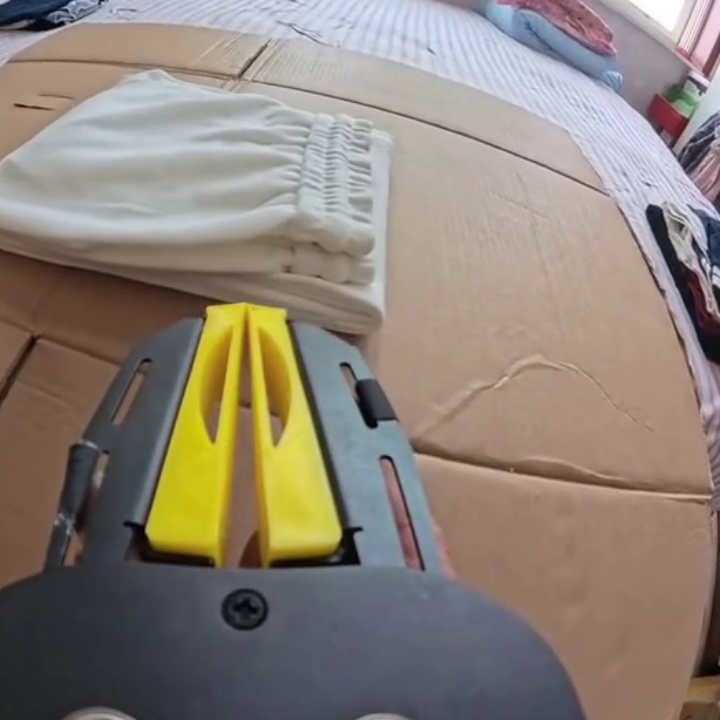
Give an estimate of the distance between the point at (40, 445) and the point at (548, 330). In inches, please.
Around 22.0 in.
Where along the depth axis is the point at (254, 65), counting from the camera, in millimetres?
Maybe 627 mm.
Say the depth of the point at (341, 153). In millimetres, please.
Roughly 386 mm.
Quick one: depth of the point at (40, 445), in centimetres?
About 24.2 cm.
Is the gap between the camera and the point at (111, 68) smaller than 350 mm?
No
